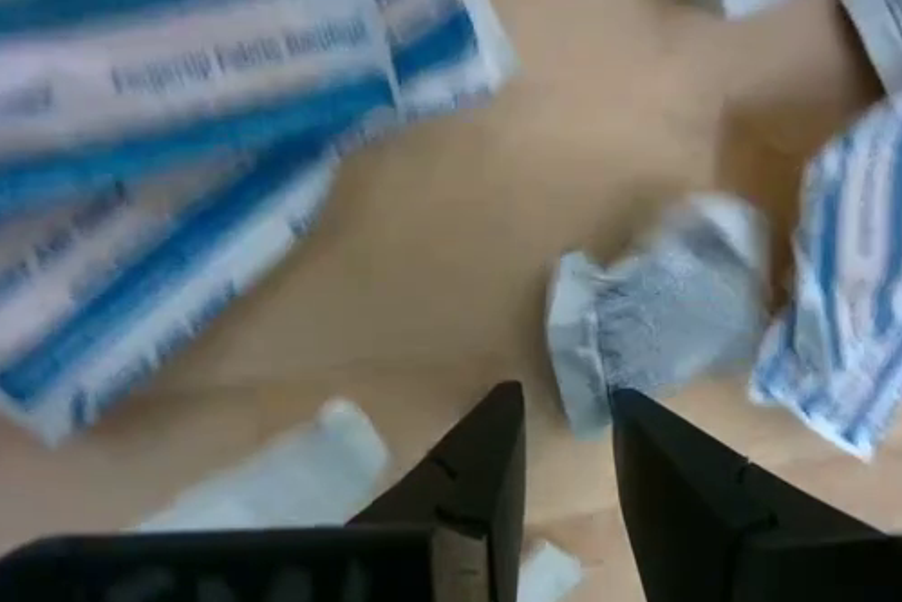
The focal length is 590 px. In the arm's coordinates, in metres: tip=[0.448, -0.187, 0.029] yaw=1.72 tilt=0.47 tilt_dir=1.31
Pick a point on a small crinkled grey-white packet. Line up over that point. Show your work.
Small crinkled grey-white packet: pixel (662, 313)
Where the gripper would land: (571, 405)
Offset right in the picture ≈ 0.018 m
Offset up in the picture ≈ 0.017 m
Picture right, in the arm's axes = (cos(yaw), sin(yaw)) = (cos(1.72), sin(1.72)) = (-0.149, 0.989)
Picture up, in the arm's axes = (-sin(yaw), cos(yaw)) = (-0.989, -0.149)
Move = offset right × picture right + offset up × picture up = 0.018 × (-0.149, 0.989) + 0.017 × (-0.989, -0.149) = (-0.019, 0.015) m
Goal = tip + move = (0.448, -0.187) + (-0.019, 0.015) = (0.429, -0.172) m
Distance to move = √((-0.019)² + 0.015²) = 0.024 m
Lined up to begin with (within 0.02 m)? 0.024 ≥ 0.02, so no
